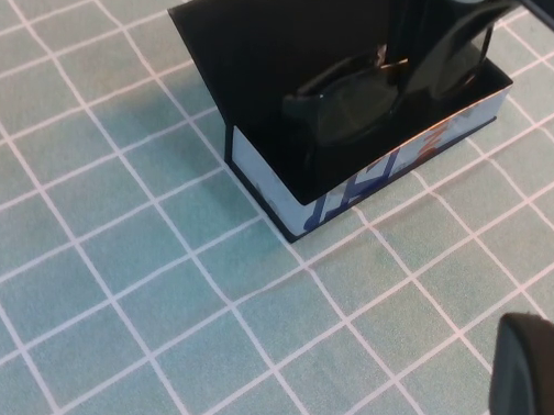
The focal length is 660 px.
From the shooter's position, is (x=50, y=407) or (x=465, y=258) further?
(x=465, y=258)

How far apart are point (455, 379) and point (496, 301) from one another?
0.050m

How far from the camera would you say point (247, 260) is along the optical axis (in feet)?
1.134

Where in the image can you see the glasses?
(374, 99)

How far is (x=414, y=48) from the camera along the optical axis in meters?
0.323

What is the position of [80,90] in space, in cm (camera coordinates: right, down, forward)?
(-11.3, -6.8, 39.2)

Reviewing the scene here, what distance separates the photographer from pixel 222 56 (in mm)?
340

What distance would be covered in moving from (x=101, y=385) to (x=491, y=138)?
0.259 m

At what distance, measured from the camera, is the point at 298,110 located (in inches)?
13.56

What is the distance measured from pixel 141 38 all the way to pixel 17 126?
9.3 centimetres

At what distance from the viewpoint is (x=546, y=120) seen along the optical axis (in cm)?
40.7

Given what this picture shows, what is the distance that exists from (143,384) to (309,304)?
0.292 feet

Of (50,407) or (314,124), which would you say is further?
(314,124)

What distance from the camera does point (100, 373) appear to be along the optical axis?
31.2cm

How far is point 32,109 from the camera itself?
15.09 inches

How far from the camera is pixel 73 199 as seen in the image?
1.170ft

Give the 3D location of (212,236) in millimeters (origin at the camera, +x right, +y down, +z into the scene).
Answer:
(-34, 15, 351)

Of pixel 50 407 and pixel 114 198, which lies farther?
pixel 114 198
